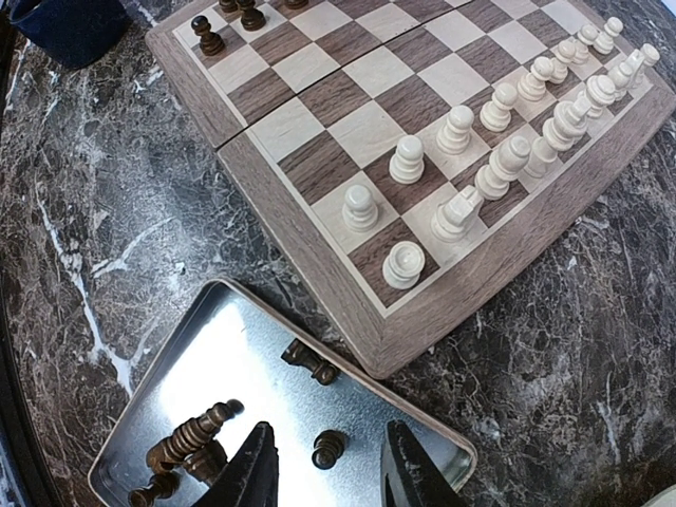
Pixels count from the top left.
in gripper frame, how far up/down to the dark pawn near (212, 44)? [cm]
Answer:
12.2 centimeters up.
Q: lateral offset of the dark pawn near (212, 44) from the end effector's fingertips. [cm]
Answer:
7.4 centimeters left.
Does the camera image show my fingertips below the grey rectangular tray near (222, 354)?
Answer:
Yes.
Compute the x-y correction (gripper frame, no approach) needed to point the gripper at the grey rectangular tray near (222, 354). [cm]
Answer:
5.8 centimeters left; 4.1 centimeters down.
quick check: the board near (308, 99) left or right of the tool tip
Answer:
Left.
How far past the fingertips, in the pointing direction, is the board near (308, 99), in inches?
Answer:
5.5 inches.
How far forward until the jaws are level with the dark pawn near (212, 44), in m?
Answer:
0.169 meters.
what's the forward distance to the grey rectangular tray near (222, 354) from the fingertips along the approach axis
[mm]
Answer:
81 millimeters.
